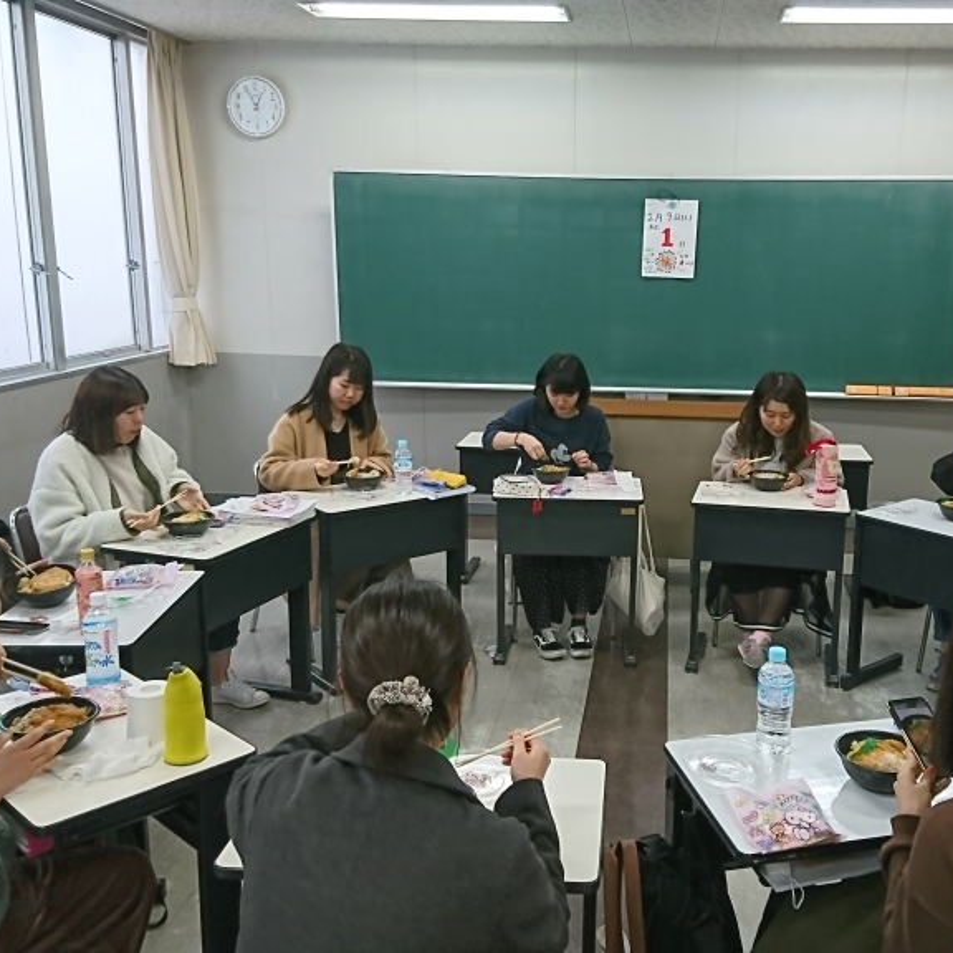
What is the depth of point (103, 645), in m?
2.197
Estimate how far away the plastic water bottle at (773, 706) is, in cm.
204.3
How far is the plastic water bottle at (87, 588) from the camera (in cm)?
264.1
